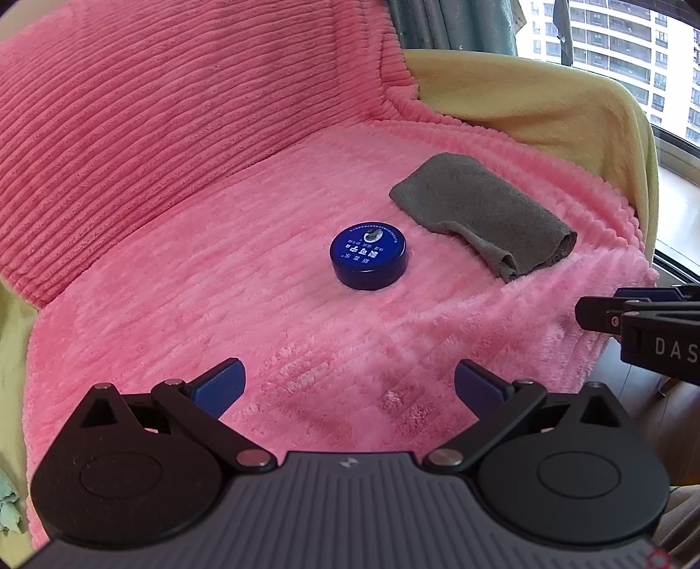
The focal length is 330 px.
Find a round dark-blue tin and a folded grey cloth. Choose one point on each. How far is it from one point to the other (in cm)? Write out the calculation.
Round dark-blue tin: at (369, 255), depth ≈ 26.8 cm
Folded grey cloth: at (483, 211), depth ≈ 28.2 cm
Gap in the image plane ≈ 11.8 cm
Depth gap = 28.2 − 26.8 = 1.4 cm
Straight-line distance = √(gap in the image plane² + depth gap²) = √(11.8² + 1.4²) = 11.9 cm
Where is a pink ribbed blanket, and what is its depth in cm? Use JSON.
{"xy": [183, 244], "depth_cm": 35.9}
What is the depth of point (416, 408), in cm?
18.2
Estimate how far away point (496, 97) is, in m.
0.43
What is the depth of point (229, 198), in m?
0.43
